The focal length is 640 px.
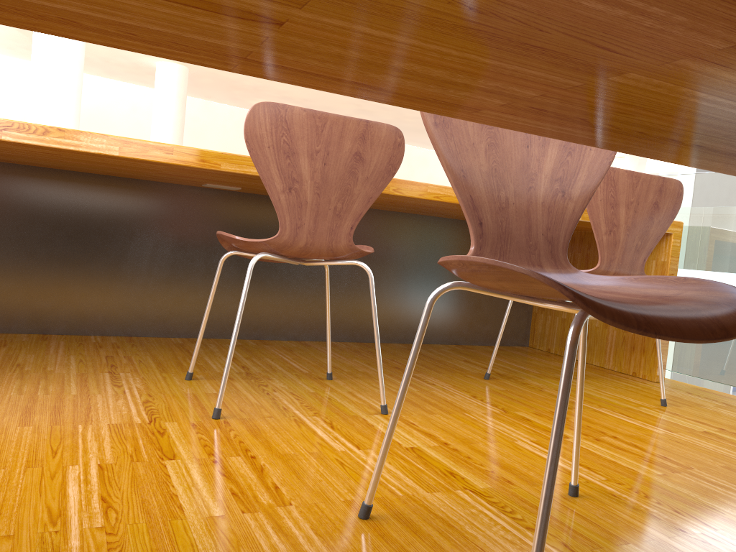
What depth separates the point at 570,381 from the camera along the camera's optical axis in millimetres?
655

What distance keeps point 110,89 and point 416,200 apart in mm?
9234

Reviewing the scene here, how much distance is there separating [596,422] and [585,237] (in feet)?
4.09

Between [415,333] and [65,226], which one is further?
[415,333]

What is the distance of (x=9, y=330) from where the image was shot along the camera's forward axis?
210 cm

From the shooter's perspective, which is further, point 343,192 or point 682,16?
point 343,192

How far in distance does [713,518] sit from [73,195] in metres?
2.02

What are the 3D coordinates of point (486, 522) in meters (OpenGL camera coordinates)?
(0.18, -0.38, -0.98)

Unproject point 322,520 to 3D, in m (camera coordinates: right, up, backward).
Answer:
(-0.07, -0.36, -0.93)

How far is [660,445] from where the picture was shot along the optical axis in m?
1.51

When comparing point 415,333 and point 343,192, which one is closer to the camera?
point 343,192

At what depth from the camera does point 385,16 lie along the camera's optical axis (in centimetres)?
42

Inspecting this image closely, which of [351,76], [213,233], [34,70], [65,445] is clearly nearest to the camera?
[351,76]

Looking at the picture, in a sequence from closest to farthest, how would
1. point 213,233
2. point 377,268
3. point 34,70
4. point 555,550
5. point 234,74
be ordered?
point 555,550
point 213,233
point 377,268
point 34,70
point 234,74

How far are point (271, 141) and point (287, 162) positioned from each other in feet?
0.19

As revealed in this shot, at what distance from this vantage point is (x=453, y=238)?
9.19 feet

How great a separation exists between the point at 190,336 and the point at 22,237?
2.13ft

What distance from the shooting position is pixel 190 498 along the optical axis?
96cm

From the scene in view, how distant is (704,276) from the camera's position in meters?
2.37

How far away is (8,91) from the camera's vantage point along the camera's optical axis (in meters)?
9.25

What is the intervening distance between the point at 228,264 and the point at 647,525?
1735mm

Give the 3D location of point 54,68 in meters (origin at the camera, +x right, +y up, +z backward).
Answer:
(-2.75, 1.82, -5.58)

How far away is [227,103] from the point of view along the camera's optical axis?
10465mm
